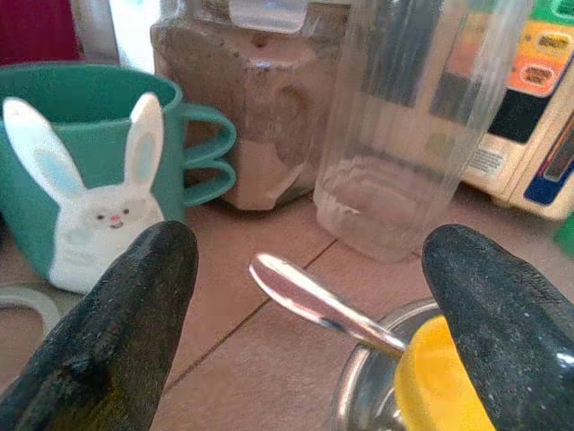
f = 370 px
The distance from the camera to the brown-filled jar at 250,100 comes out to 7.5 inches.
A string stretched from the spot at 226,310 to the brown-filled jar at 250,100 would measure 4.4 inches.
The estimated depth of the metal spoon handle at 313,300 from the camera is 5.7 inches.
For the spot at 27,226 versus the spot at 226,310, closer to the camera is the spot at 27,226.
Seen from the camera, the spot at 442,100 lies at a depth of 7.3 inches.
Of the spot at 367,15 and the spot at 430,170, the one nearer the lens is the spot at 367,15.
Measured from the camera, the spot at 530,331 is 2.3 inches away.
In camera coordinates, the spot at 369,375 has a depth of 5.6 inches.
